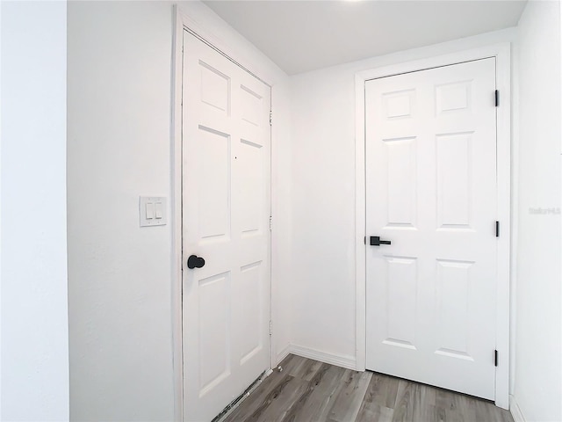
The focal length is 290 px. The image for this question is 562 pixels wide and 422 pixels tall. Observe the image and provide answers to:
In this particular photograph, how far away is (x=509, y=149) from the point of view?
69.6 inches

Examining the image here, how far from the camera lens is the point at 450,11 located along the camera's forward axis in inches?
63.3

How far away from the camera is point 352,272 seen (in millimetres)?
2217

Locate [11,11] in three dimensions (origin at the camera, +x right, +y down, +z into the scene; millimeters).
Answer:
(-464, -343, 509)

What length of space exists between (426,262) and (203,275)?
4.78ft

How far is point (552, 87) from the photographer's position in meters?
1.24

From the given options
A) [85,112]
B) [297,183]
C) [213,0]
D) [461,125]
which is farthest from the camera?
[297,183]

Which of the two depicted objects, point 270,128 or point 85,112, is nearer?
point 85,112

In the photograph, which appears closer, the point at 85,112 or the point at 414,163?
the point at 85,112

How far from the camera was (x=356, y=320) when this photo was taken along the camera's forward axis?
86.6 inches

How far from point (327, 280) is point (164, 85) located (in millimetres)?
1727

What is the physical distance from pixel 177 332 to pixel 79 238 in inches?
25.3

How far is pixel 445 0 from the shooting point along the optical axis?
151 cm

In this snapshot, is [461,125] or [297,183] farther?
[297,183]

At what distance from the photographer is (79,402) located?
1.03 metres

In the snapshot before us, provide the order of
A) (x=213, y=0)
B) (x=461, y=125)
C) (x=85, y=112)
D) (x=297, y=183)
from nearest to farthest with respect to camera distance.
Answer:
(x=85, y=112) → (x=213, y=0) → (x=461, y=125) → (x=297, y=183)

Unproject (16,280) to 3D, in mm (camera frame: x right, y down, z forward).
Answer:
(-454, 120, 506)

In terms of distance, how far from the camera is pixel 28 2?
1.73 feet

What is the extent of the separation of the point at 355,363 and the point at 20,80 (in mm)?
2391

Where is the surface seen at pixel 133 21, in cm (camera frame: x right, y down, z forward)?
(-60, -77, 119)

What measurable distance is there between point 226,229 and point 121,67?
95cm

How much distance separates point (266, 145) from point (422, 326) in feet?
5.41

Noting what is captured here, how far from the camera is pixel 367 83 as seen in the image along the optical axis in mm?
2156
